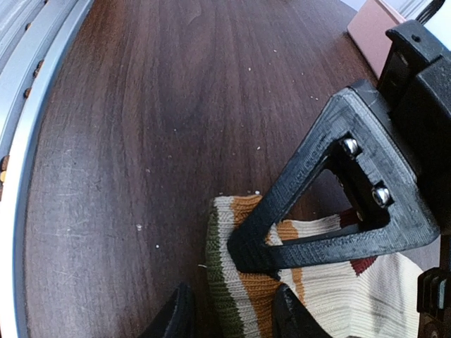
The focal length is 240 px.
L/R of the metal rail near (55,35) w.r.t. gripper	left
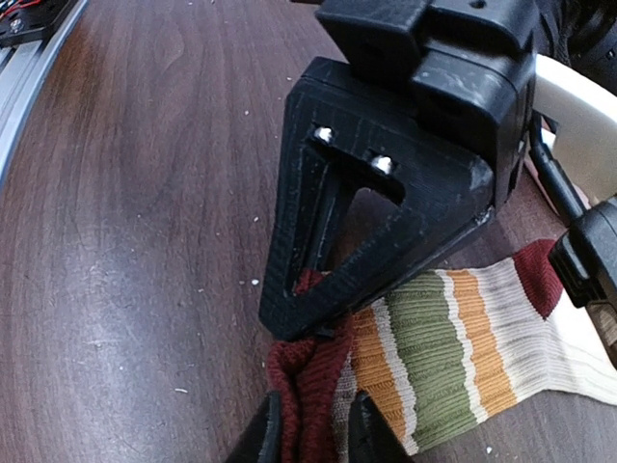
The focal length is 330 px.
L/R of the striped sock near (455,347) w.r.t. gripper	right
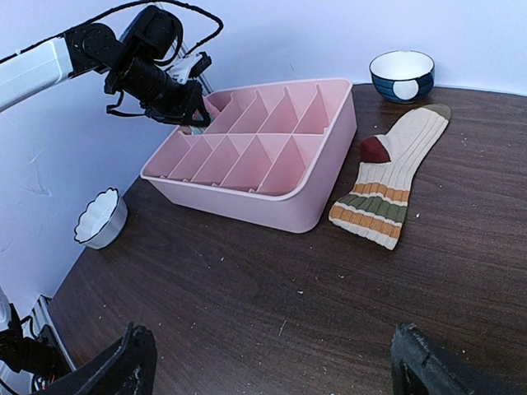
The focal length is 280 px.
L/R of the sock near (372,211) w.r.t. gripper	right
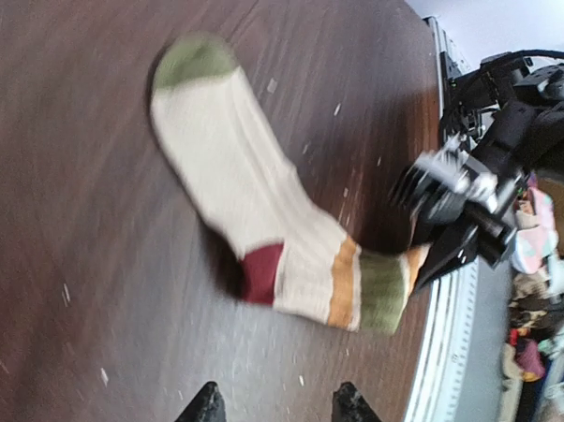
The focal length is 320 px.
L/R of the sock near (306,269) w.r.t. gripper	right
